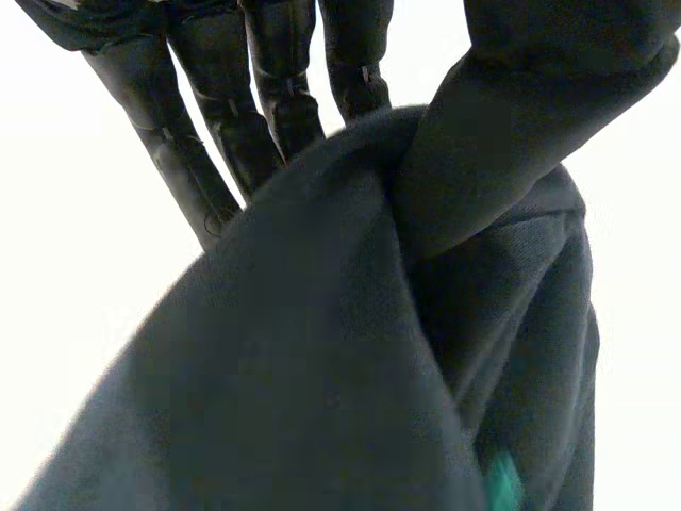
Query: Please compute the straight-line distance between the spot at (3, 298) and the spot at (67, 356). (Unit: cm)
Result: 9.7 cm
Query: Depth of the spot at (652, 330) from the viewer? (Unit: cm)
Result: 60.3 cm
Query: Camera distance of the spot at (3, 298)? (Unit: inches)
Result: 18.6 in
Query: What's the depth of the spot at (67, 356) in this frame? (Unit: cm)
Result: 47.6 cm
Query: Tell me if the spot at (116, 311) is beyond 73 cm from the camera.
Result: No
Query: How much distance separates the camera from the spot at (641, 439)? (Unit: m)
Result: 0.441 m
